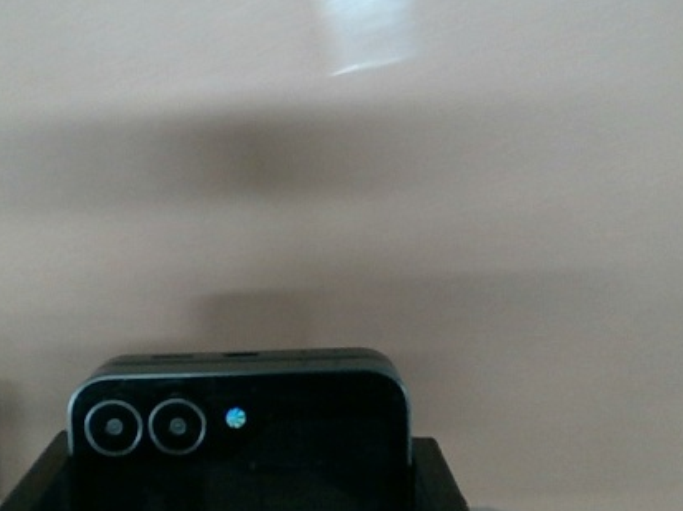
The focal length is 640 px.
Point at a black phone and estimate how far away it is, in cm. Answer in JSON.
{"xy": [240, 477], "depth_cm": 13.1}
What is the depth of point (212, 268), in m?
0.214
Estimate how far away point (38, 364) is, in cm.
22.1
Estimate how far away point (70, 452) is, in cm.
13.7
